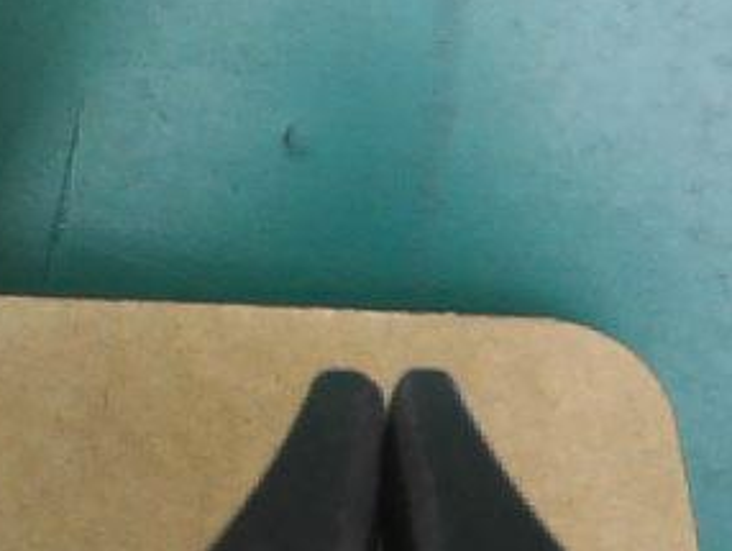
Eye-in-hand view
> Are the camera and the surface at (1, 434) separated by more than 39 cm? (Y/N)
N
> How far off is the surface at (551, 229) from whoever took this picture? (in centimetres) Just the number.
18.4
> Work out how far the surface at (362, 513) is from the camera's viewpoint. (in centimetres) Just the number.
9.5
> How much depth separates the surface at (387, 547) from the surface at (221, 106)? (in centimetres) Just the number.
7.7
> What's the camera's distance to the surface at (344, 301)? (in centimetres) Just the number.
18.7
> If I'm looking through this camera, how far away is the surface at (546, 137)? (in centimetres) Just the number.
18.2
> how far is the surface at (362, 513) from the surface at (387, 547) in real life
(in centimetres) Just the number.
1.0
